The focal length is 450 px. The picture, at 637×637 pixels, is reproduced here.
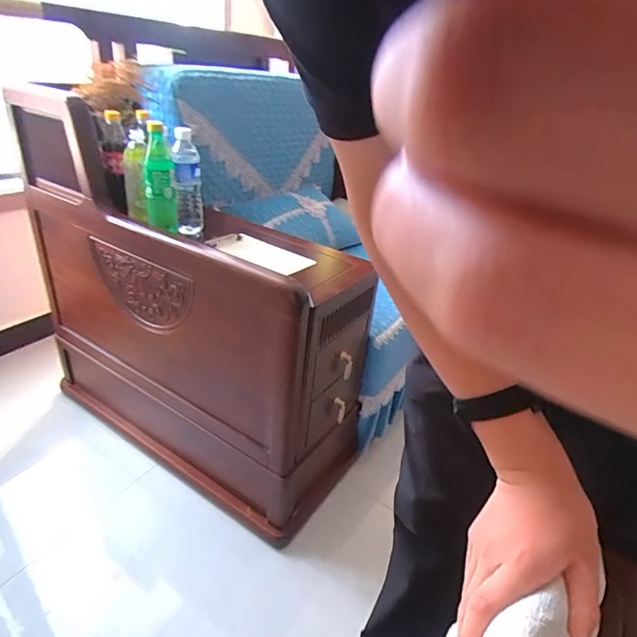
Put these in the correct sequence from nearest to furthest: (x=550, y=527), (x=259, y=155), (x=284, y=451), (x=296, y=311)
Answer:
(x=550, y=527) < (x=296, y=311) < (x=284, y=451) < (x=259, y=155)

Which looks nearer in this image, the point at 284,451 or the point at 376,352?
the point at 284,451

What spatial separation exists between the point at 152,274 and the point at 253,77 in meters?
0.79

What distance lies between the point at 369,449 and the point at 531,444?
95.6 cm

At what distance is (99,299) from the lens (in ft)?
4.58

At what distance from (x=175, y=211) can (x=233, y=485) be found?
713mm

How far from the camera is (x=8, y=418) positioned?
1530mm

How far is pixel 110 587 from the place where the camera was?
2.18 m

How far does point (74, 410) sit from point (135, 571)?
0.58 m

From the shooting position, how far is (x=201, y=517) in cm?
122.3

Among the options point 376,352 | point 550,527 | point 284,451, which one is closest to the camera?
point 550,527

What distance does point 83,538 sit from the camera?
2084 millimetres

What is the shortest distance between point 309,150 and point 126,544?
4.512 feet

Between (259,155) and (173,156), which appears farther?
(259,155)

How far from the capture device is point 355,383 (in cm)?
112.3

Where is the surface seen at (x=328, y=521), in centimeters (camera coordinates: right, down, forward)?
(2.8, 56.1, 123.9)

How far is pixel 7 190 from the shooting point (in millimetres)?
1560

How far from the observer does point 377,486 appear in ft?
4.22

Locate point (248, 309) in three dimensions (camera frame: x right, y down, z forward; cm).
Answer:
(-15.9, -2.1, 101.4)

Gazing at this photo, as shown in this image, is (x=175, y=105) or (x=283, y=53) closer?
(x=175, y=105)

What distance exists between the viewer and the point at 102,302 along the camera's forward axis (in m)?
1.41

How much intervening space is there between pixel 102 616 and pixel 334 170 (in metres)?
2.25

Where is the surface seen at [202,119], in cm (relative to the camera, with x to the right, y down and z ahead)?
(-31.1, -53.2, 120.4)
